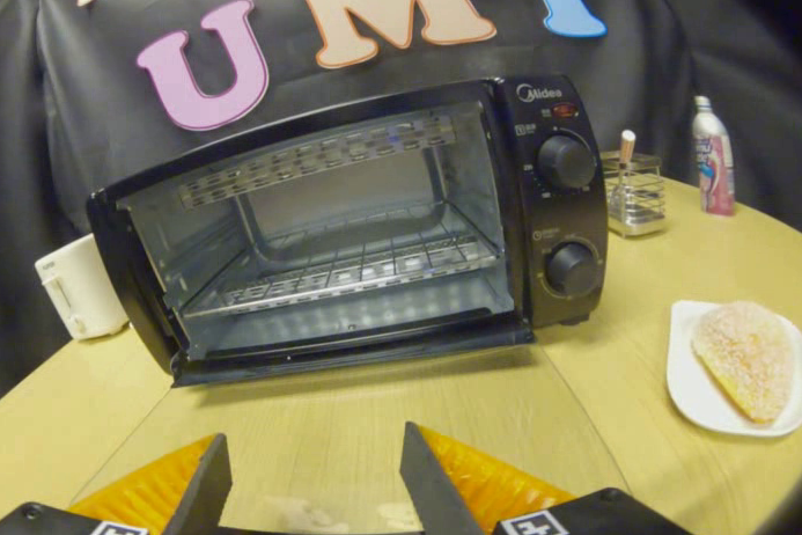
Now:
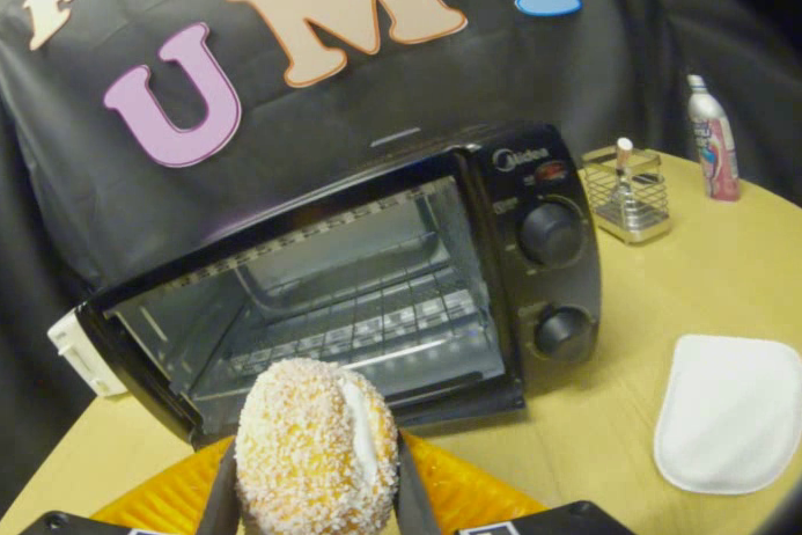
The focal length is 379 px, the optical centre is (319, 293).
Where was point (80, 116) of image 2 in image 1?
[110, 71]
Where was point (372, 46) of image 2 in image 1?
[403, 41]
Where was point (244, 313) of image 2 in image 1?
[243, 258]
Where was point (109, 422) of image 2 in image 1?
[74, 368]
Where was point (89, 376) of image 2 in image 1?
[68, 314]
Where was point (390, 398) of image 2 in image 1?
[395, 328]
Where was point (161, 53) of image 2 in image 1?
[203, 22]
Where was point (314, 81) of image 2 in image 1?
[343, 65]
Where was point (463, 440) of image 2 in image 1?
[470, 382]
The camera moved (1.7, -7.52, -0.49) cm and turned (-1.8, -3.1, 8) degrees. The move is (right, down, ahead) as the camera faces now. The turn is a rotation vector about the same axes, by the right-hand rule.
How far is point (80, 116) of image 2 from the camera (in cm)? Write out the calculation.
In image 1: (110, 71)
Lens distortion: too large to triangulate
Estimated depth ≈ 64.5 cm
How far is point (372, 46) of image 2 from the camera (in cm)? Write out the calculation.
In image 1: (403, 41)
Lens distortion: too large to triangulate
Estimated depth ≈ 49.8 cm
